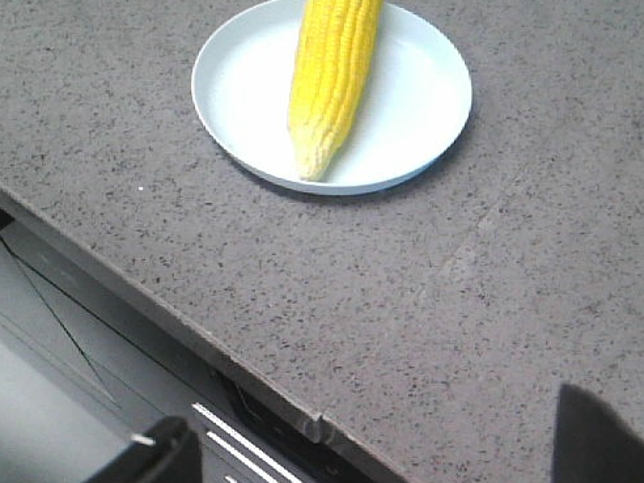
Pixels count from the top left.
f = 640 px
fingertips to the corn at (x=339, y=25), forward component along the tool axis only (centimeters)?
33.9 cm
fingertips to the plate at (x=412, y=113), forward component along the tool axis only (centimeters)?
35.4 cm
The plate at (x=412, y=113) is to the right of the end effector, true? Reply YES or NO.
YES
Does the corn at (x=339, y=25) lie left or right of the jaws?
left
